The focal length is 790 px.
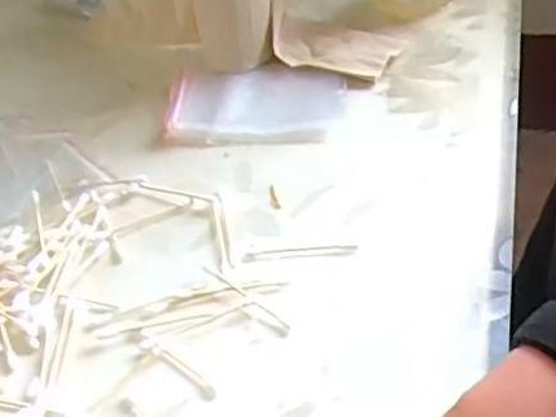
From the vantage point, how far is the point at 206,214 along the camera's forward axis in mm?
493

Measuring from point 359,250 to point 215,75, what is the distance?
7.80 inches

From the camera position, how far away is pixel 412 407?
39.0 cm

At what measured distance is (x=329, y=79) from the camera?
55.6 cm

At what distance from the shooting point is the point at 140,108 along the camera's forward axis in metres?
0.58

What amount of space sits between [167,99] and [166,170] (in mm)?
75

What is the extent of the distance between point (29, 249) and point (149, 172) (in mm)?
88

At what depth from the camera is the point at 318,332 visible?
0.42 m

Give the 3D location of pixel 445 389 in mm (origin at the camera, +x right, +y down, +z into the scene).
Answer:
(85, 92, 398)

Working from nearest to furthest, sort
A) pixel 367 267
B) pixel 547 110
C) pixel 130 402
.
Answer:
1. pixel 130 402
2. pixel 367 267
3. pixel 547 110

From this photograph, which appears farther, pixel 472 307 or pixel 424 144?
pixel 424 144

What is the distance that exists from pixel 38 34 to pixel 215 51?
182 millimetres

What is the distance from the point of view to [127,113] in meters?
0.58

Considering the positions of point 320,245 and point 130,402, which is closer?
point 130,402

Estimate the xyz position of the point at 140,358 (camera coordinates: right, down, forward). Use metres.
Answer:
(-0.073, 0.080, 0.423)

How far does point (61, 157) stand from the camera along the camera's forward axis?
0.55 metres

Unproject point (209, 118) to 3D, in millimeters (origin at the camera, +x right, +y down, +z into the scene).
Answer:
(-47, -62, 541)

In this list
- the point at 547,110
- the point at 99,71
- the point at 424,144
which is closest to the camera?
the point at 424,144

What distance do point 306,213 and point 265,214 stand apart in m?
0.03

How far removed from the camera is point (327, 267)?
0.45m

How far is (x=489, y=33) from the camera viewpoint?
1.891ft

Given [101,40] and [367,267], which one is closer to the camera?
[367,267]

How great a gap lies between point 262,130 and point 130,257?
4.91 inches
